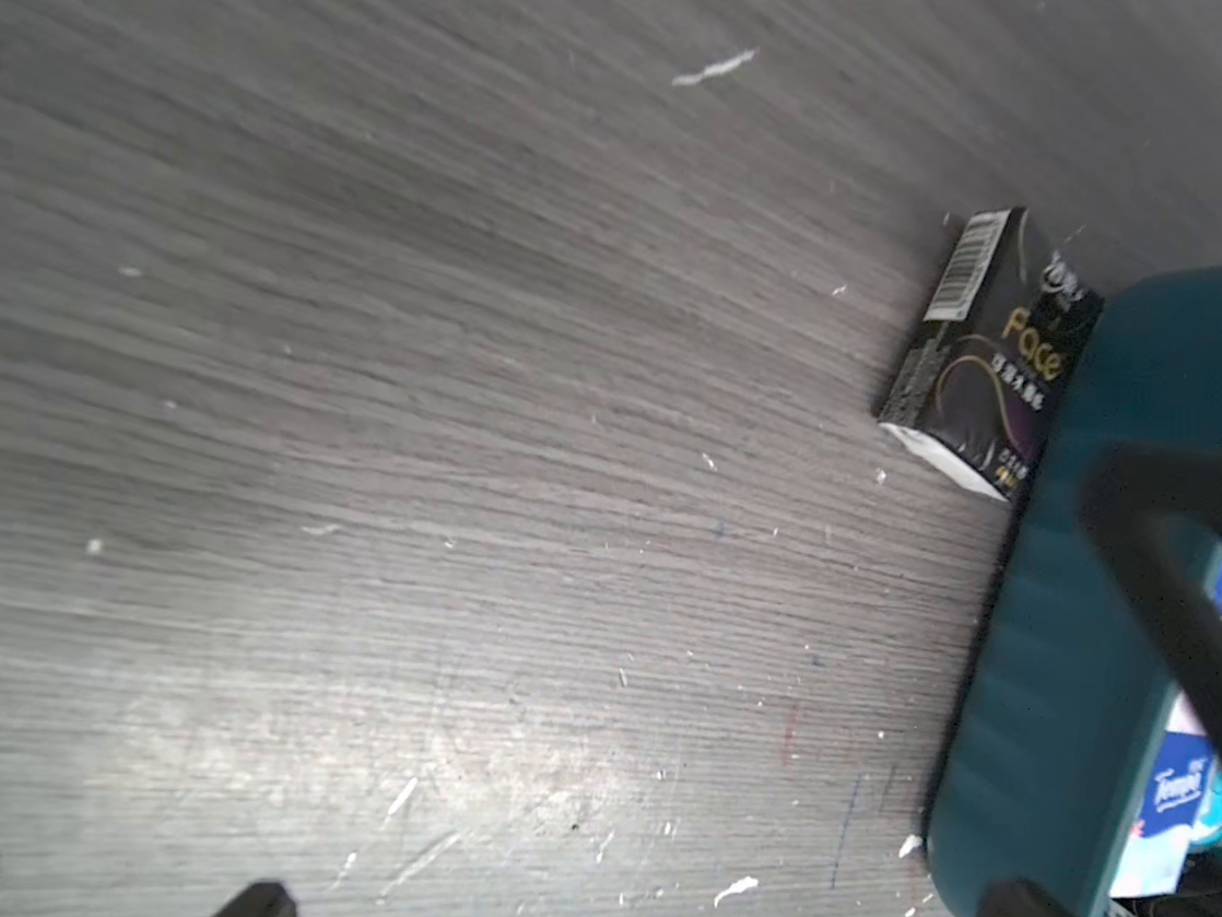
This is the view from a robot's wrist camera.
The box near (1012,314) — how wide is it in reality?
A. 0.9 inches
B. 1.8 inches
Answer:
B.
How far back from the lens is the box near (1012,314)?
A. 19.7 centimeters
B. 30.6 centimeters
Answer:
A.
